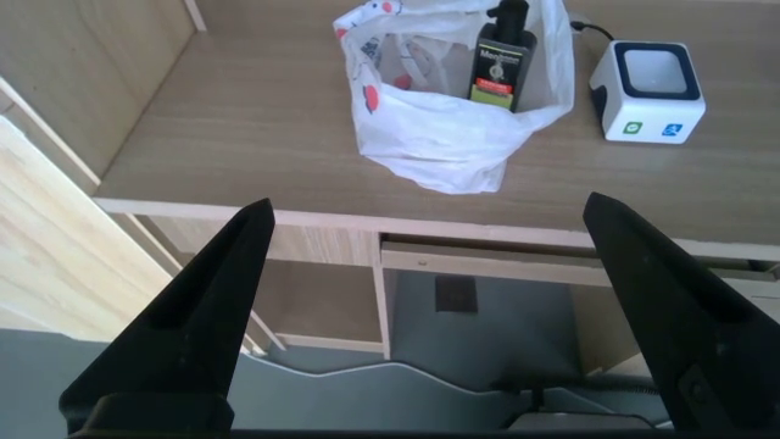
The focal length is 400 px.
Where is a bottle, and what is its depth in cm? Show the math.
Position in the image: (505, 40)
Endpoints: (477, 44), (530, 59)
Span in the image = sqrt((530 - 477)^2 + (59 - 44)^2) = 55 px
Real span ≈ 6.0 cm
Distance = focal length * real span / span in the image = 400 * 6.0 / 55 = 43.6 cm
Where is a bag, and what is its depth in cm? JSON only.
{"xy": [443, 138], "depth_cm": 39.6}
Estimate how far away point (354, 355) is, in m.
1.04
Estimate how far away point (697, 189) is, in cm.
45.5
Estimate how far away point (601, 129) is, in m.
0.51
